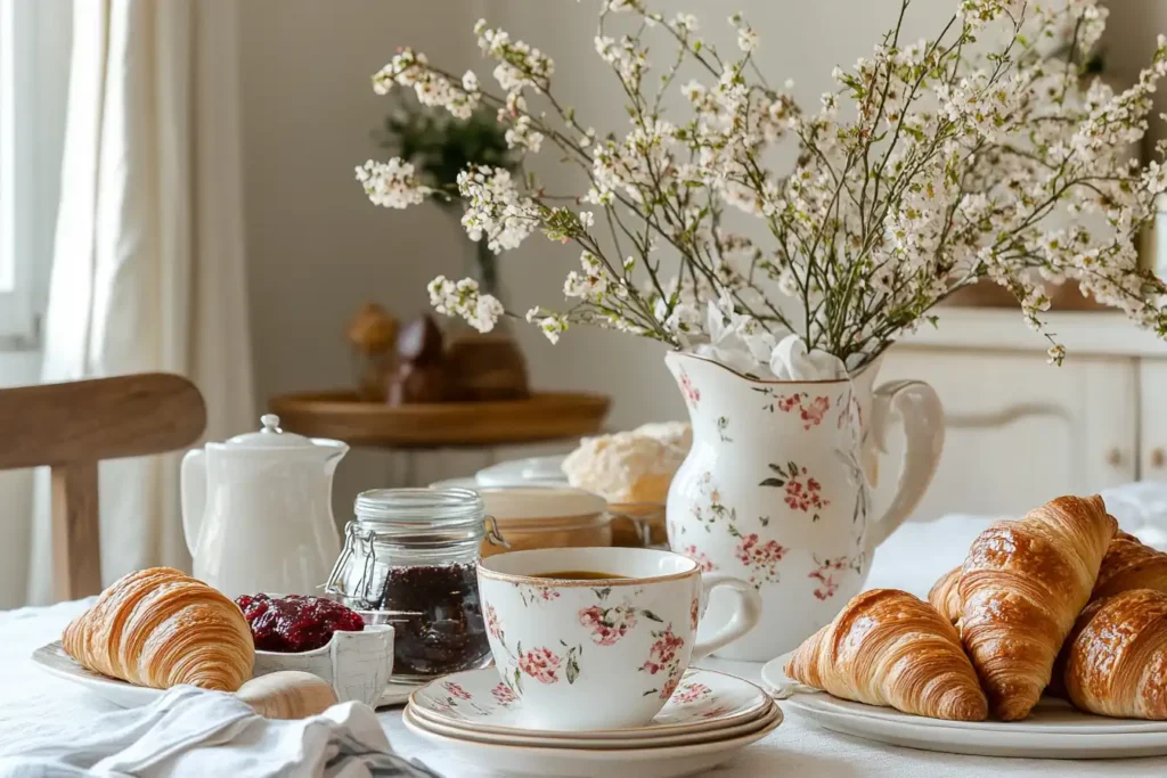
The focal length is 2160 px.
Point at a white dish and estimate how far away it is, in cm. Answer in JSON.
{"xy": [605, 740], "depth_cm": 93.4}
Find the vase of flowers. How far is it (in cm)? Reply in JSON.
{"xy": [791, 488], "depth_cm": 115.9}
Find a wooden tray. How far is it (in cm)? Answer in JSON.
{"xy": [442, 419], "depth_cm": 253.0}
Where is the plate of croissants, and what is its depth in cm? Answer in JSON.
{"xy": [214, 640], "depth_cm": 100.5}
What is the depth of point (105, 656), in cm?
104.2
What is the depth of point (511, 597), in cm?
97.6
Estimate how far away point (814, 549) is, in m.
1.162
